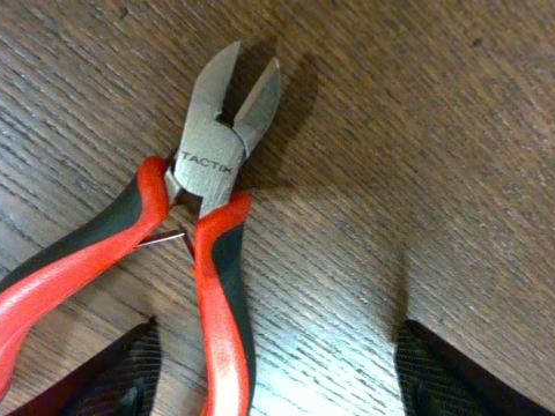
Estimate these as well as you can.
As the crow flies, the surface at (90,24) to the surface at (412,87) is 7 centimetres.
From the surface at (430,244) to the surface at (273,386) it is 6 centimetres.
The picture puts the surface at (90,24) at a depth of 8 centimetres.
The surface at (412,87) appears at a camera distance of 8 centimetres.
By my estimate, the surface at (474,247) is 9 centimetres from the camera.
